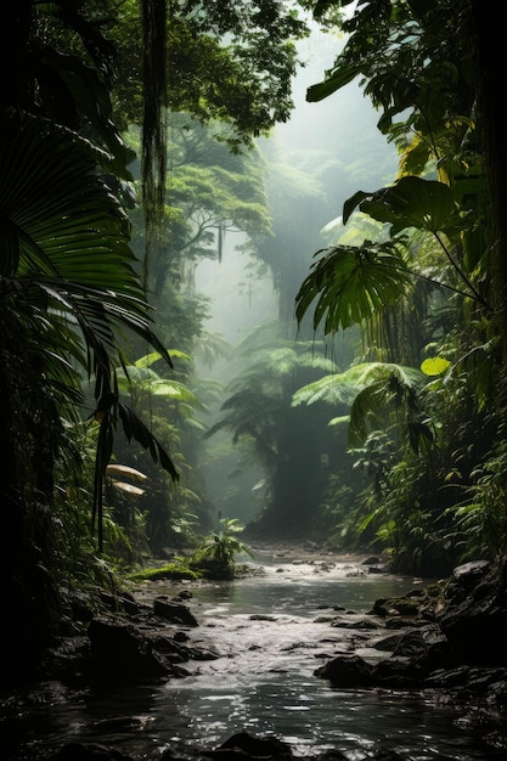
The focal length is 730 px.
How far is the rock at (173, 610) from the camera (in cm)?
625.4
